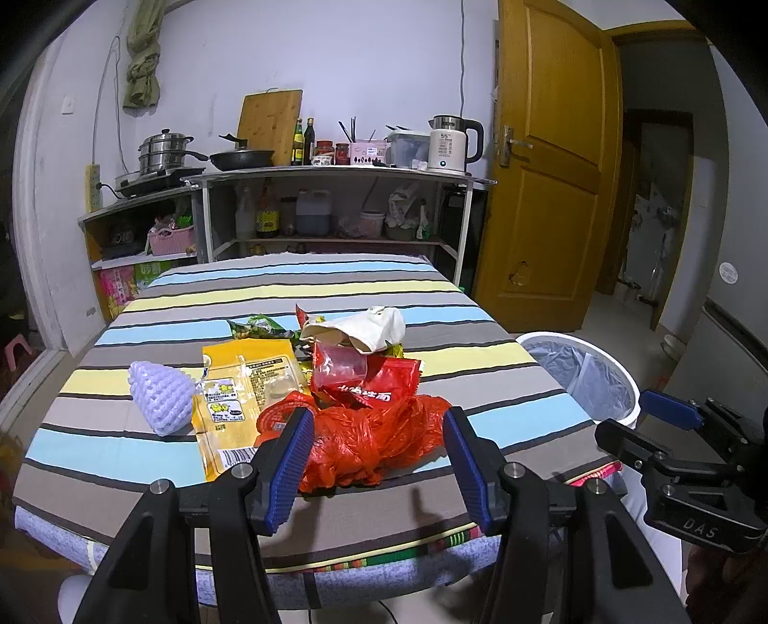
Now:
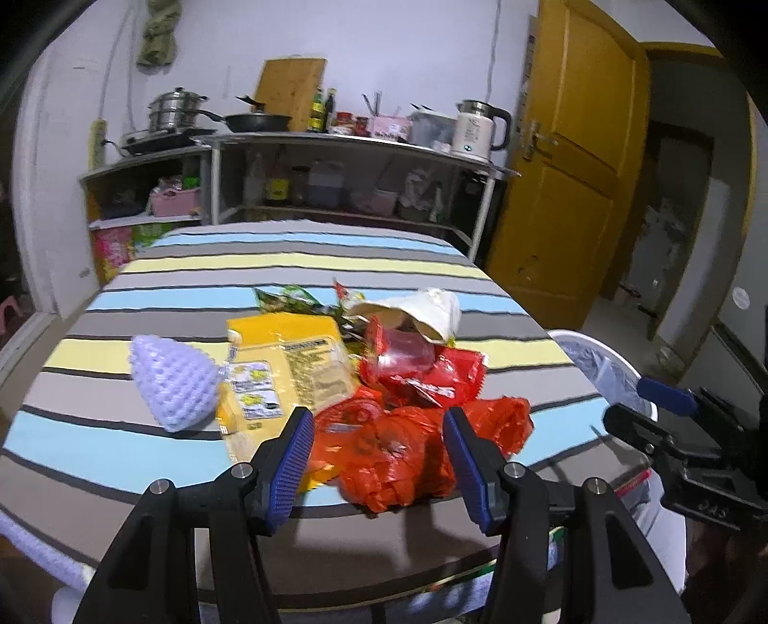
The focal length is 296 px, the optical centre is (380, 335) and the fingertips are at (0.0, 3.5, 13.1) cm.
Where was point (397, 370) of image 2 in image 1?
[338, 380]
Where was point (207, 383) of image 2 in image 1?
[187, 396]
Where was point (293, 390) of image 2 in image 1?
[254, 399]
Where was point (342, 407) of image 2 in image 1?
[279, 409]
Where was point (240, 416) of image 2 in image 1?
[209, 420]
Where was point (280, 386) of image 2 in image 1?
[243, 397]
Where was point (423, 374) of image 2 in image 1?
[364, 382]
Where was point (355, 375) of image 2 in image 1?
[307, 386]
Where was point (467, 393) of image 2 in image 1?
[403, 396]
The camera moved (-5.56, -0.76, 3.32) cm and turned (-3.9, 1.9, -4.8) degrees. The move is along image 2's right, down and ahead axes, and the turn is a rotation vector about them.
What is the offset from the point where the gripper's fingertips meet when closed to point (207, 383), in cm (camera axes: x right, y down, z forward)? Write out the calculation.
Same point in image 1: (187, 396)
Lens distortion: too large to triangulate
Depth ~ 15.9 cm
Right of the camera ~ -10.7 cm
Down from the camera ~ 2.9 cm
Offset = (right, down, depth) - fingertips = (-10.7, 2.9, 15.9) - (0.0, 3.5, 13.1) = (-10.7, -0.6, 2.8) cm
Would closing now pinch that exact spot? no
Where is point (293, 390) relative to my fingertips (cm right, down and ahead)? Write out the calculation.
Same point in image 1: (254, 399)
Lens distortion: too large to triangulate
Depth ~ 18.5 cm
Right of the camera ~ -5.7 cm
Down from the camera ~ 3.5 cm
Offset = (right, down, depth) - fingertips = (-5.7, 3.5, 18.5) - (0.0, 3.5, 13.1) = (-5.7, 0.0, 5.4) cm
Would closing now pinch that exact spot? no
